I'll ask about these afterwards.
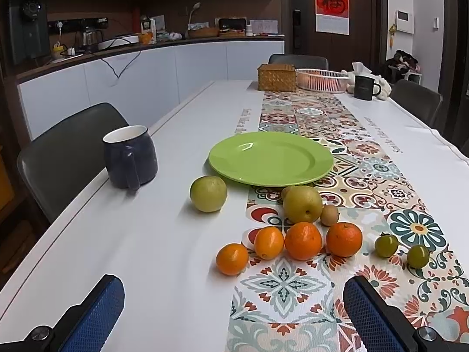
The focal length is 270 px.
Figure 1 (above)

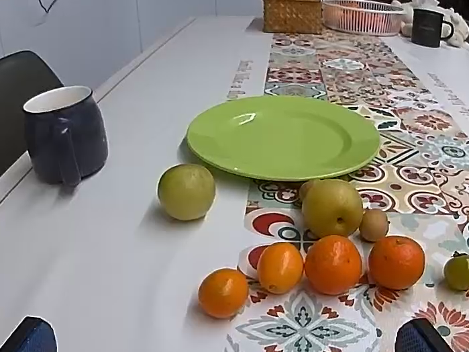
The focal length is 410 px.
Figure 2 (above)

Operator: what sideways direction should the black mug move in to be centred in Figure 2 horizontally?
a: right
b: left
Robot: a
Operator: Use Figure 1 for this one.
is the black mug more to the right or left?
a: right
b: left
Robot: b
